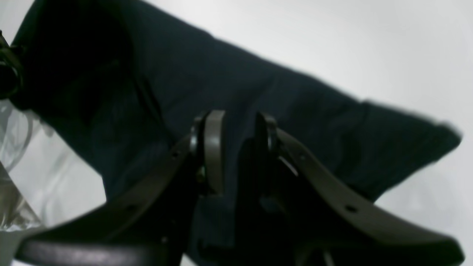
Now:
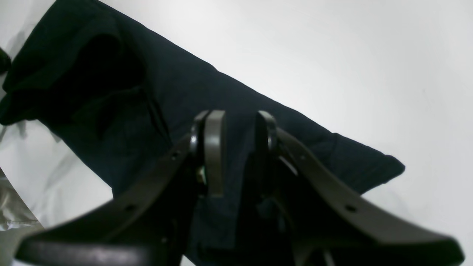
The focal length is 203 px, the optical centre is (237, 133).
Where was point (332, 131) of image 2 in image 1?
[361, 98]
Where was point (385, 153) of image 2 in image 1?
[436, 123]
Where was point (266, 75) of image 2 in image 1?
[274, 36]
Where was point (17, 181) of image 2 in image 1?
[17, 178]
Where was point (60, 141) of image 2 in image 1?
[54, 134]
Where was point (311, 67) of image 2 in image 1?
[331, 19]
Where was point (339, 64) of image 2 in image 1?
[369, 11]
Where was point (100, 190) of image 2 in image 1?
[96, 184]
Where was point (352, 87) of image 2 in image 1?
[388, 38]
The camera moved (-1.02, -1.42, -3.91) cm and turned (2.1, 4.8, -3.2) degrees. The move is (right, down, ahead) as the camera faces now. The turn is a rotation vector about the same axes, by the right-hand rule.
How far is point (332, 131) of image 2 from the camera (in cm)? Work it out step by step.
Match in image 1: (361, 98)
Lens distortion: small
With the camera's turn undone = (361, 98) rotated by (-2.1, -4.8, 3.2) degrees = (340, 113)
Parallax in y = 113 - 131 = -18 px
Pixels from centre = 113 - 133 = -20 px
Depth = (focal length * move down - pixels from centre * move ahead) / parallax = (203 * (-1.42) - (-20) * (-3.91)) / (-18) = (-288.26 - 78.2) / (-18) = -366.46 / (-18) = 20.4 cm
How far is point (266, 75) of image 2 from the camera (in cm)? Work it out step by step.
Match in image 1: (274, 36)
Lens distortion: small
With the camera's turn undone = (274, 36) rotated by (-2.1, -4.8, 3.2) degrees = (261, 48)
Parallax in y = 48 - 75 = -27 px
Pixels from centre = 48 - 133 = -85 px
Depth = (focal length * move down - pixels from centre * move ahead) / parallax = (203 * (-1.42) - (-85) * (-3.91)) / (-27) = (-288.26 - 332.35) / (-27) = -620.61 / (-27) = 23.0 cm
